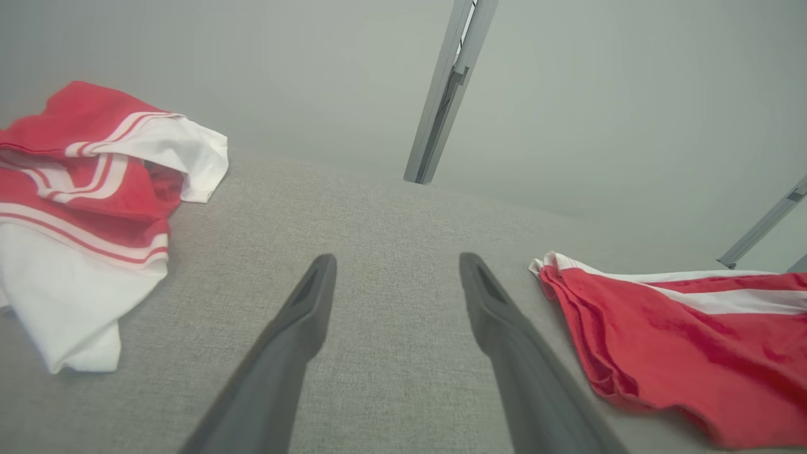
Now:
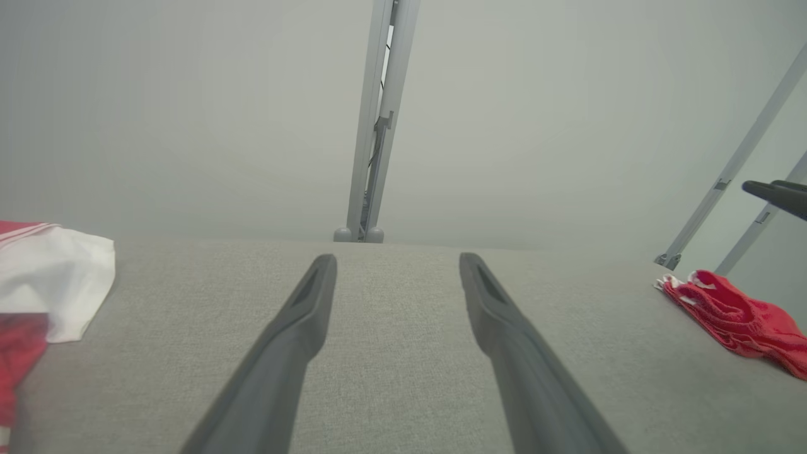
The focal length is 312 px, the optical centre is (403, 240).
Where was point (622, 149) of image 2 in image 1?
[695, 139]
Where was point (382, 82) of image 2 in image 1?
[461, 40]
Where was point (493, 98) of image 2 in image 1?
[570, 66]
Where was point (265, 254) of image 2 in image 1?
[345, 174]
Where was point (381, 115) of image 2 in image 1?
[455, 70]
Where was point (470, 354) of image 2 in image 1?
[524, 275]
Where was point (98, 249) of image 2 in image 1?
[215, 142]
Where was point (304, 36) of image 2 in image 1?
out of view
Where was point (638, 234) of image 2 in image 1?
[694, 233]
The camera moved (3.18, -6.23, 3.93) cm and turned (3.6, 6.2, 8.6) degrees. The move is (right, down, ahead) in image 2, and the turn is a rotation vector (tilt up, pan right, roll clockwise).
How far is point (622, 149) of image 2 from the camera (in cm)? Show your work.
Same point in image 1: (695, 139)
Lens distortion: too large to triangulate
Depth by eye ≈ 75.0 cm
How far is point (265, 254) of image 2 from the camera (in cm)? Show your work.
Same point in image 1: (345, 174)
Lens distortion: small
Without the rotation = (345, 174) rotated by (-3.6, -6.2, -8.6) degrees = (302, 205)
Parallax in y = 205 - 254 = -49 px
Pixels from centre = 205 - 240 = -35 px
Depth = (focal length * move down - pixels from centre * move ahead) / parallax = (312 * (-6.23) - (-35) * 3.93) / (-49) = (-1943.76 - (-137.55)) / (-49) = -1806.21 / (-49) = 36.9 cm
